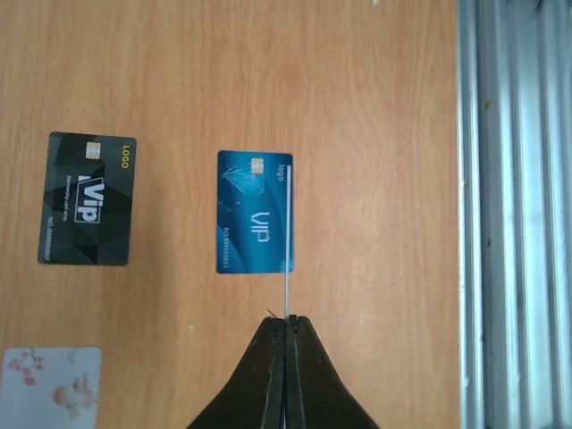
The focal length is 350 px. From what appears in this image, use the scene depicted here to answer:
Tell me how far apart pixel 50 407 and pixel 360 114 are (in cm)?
28.4

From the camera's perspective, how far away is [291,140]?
25.5cm

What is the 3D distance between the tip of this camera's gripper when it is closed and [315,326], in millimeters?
160

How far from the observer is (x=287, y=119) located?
0.840 ft

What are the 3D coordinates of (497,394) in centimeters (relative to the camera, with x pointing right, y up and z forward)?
(16.8, -14.3, 27.1)

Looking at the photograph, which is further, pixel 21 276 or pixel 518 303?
pixel 518 303

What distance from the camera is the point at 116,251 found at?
225 mm

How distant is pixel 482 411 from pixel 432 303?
93mm

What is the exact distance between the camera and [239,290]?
0.783ft

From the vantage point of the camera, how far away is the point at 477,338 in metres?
0.272

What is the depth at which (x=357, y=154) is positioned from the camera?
26.4cm

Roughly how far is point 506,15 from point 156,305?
37.2 cm

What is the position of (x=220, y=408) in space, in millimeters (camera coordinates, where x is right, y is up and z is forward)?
(-10, -31, 54)

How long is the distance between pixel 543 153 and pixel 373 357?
0.226m

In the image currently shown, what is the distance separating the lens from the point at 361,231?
0.259 meters

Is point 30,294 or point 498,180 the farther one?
point 498,180

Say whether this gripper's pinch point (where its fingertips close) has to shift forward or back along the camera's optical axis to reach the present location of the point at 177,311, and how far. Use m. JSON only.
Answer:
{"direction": "forward", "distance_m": 0.134}

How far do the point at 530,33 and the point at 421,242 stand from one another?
216mm

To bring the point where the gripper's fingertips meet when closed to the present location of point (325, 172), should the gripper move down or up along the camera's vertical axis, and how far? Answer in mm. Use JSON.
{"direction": "up", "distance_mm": 62}

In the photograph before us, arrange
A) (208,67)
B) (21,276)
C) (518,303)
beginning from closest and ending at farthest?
(21,276)
(208,67)
(518,303)

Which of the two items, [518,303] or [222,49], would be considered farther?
[518,303]

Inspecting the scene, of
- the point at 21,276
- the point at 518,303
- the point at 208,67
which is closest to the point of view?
the point at 21,276

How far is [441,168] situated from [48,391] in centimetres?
31.1

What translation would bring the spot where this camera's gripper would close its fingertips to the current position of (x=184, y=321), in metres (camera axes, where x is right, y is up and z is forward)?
(-0.066, -0.038, 0.135)

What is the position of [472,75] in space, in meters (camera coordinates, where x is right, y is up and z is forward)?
(0.160, 0.115, 0.293)

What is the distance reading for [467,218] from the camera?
0.282 meters

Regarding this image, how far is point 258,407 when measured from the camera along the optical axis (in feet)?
0.181
